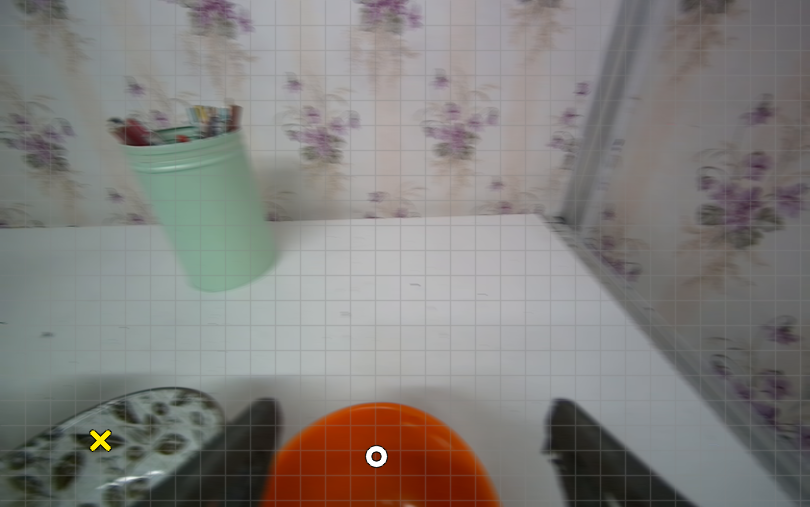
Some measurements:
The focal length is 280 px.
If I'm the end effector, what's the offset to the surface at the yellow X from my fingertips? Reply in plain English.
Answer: Move the gripper 16.9 cm to the left, 6.7 cm down and 3.2 cm forward.
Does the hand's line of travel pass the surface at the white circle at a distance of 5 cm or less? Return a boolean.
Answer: False
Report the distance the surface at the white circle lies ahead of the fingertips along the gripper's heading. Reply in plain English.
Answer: About 3.1 cm.
